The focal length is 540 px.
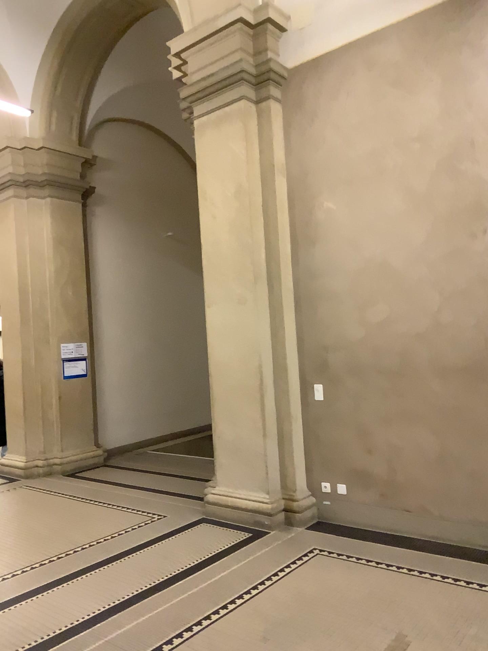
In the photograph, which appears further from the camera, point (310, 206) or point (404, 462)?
point (310, 206)

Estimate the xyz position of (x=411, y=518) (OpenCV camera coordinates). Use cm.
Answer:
(137, 163, 439)

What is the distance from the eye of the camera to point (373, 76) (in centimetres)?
460

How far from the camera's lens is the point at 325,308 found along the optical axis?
4898mm

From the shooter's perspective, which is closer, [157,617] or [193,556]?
[157,617]

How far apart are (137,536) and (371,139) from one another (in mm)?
3931

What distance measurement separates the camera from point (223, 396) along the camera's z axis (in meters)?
4.97

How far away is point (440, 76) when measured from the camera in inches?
166

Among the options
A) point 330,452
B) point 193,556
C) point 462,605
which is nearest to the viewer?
point 462,605

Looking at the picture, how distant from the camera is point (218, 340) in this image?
16.1 ft

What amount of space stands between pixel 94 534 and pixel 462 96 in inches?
185

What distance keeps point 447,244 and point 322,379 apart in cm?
160

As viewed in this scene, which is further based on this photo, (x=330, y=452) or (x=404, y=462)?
(x=330, y=452)

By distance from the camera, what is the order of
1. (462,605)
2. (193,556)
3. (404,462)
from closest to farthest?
(462,605) < (193,556) < (404,462)

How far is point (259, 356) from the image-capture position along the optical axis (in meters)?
4.98

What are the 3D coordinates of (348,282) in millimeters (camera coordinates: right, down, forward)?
(928, -318, 4758)

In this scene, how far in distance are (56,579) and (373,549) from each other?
235cm

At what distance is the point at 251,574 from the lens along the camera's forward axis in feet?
12.4

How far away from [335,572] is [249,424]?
158 cm

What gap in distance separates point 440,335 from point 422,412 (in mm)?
636

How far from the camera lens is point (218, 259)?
4.96m

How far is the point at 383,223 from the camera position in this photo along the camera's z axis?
4.54m

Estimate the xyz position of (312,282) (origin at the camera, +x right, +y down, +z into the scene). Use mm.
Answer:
(642, -332, 4973)
